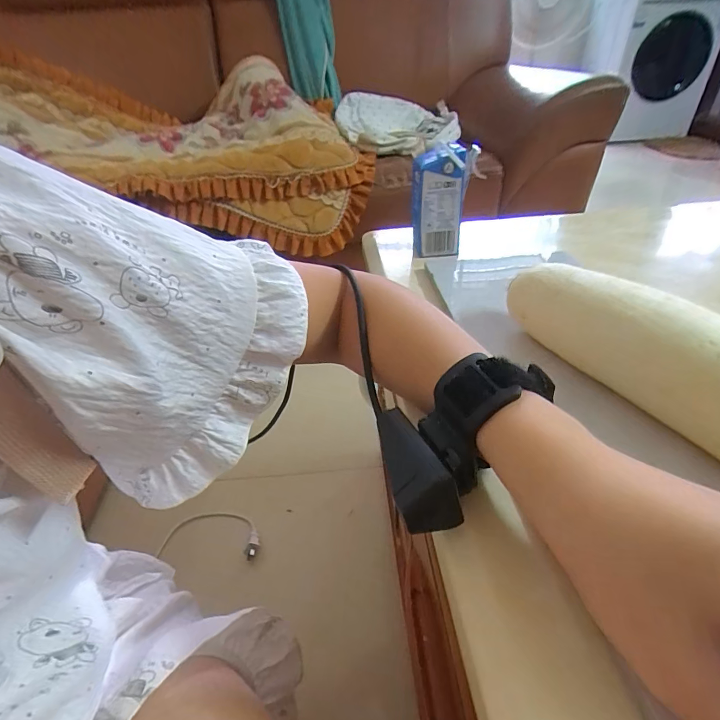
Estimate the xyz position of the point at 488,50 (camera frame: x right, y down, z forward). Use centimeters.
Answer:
(37.3, -89.6, 119.6)

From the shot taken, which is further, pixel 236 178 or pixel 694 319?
pixel 236 178

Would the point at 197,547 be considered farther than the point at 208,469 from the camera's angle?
Yes

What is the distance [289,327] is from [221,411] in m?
0.073

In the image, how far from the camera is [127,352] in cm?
19.1

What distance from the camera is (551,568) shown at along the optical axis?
0.191 meters

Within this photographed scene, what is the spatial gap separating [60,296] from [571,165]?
1.209 meters

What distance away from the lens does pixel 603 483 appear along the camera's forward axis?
15.2cm

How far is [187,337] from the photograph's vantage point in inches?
8.87

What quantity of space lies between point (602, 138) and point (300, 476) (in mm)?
1092

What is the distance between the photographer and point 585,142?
107.5 centimetres

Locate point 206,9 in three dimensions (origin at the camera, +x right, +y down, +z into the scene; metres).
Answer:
(-0.476, -1.086, 1.279)

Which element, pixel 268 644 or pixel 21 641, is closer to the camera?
pixel 21 641

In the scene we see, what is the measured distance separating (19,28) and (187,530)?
126.2 cm

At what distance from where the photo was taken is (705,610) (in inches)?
4.83

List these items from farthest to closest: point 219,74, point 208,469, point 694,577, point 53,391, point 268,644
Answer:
point 219,74 → point 268,644 → point 208,469 → point 53,391 → point 694,577

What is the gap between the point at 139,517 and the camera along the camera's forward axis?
712 millimetres

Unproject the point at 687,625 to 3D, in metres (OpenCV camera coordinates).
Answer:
(0.099, 0.080, 0.125)

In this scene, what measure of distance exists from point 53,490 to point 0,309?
0.102m

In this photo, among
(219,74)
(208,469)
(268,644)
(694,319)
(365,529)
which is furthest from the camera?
(219,74)

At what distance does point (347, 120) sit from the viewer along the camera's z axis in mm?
1266

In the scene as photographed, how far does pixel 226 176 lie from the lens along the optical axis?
36.38 inches

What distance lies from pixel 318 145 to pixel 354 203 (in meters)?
0.157
